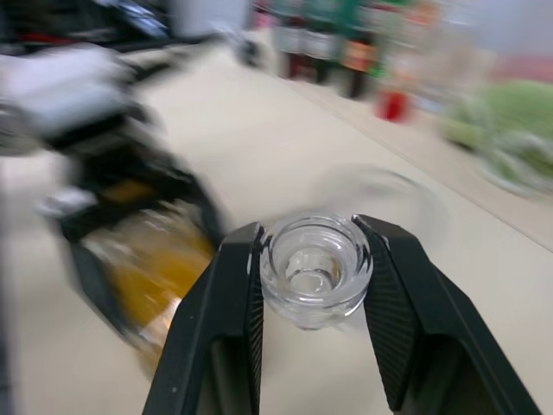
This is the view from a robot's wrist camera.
Depth of the surface at (56, 206) from the viewer? A rough figure will do.
Roughly 16 centimeters
Between the surface at (499, 130) and the surface at (152, 204), which is at greater depth?
The surface at (499, 130)
How far off is the surface at (152, 204) from the surface at (499, 130)? A rough figure will do.
Roughly 35 centimeters
What depth does the camera see the surface at (522, 188) at? A rough figure will do.
Roughly 33 centimeters
What is the direct line distance between the surface at (522, 188) and the surface at (93, 249)? A rough figure will do.
Roughly 37 centimeters
distance camera the surface at (303, 26)
A rough figure will do.
Roughly 48 centimeters
